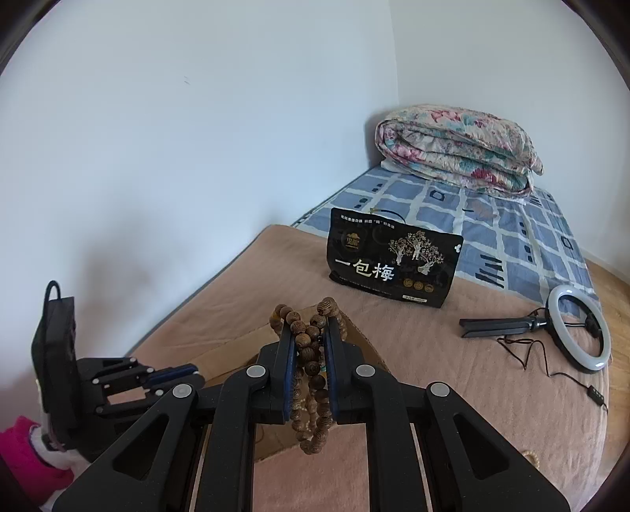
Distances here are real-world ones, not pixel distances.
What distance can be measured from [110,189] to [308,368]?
0.417 meters

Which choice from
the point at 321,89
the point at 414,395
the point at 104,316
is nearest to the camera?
the point at 414,395

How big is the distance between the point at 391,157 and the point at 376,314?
2.563 feet

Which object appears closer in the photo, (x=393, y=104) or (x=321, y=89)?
(x=321, y=89)

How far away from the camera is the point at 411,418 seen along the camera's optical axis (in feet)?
0.206

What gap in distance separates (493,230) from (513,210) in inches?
9.56

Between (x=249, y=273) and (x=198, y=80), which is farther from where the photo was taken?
(x=249, y=273)

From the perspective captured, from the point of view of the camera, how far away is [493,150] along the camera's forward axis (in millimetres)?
645

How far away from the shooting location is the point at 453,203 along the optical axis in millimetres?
723

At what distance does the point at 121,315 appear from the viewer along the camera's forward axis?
1.200ft

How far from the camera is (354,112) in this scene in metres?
0.802

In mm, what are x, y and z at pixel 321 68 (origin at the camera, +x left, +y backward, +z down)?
(-35, -575, -598)

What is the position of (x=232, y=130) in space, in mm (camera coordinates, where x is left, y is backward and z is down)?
(166, -451, -285)

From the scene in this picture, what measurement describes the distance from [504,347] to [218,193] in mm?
645

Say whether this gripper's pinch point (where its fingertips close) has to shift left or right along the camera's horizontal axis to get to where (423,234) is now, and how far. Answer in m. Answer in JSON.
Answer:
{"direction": "right", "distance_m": 0.178}

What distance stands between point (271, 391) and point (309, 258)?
481mm

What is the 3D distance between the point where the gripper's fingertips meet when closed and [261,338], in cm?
24.7

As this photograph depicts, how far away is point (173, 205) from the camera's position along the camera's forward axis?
1.333 feet

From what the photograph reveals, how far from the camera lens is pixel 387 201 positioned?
764 mm

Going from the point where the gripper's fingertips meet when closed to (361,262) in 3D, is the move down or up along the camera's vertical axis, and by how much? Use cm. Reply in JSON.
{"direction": "up", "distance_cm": 3.6}

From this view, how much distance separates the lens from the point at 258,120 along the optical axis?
49.3cm

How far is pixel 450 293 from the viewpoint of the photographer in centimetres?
41.9

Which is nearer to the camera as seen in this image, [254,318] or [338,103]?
[254,318]

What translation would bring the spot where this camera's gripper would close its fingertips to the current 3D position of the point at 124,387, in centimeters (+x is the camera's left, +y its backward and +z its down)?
(17.6, -2.6, 8.2)

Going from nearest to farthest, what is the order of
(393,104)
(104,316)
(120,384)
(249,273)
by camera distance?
(120,384) < (104,316) < (249,273) < (393,104)

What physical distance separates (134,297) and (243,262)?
0.878 feet

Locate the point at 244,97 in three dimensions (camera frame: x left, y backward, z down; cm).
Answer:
(14.5, -43.4, -36.6)
